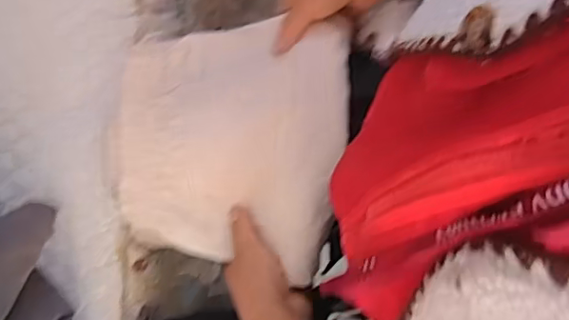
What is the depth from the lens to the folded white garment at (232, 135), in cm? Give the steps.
Edge pixels: (223, 30), (223, 263)
Physical size parallel to the image plane ≈ 20.8 cm
Size in pixels = 263 − 30 = 233 px
Focal length ≈ 570 px
Depth = focal length × physical size / size in pixels = 570 × 20.8 / 233 = 50.9 cm
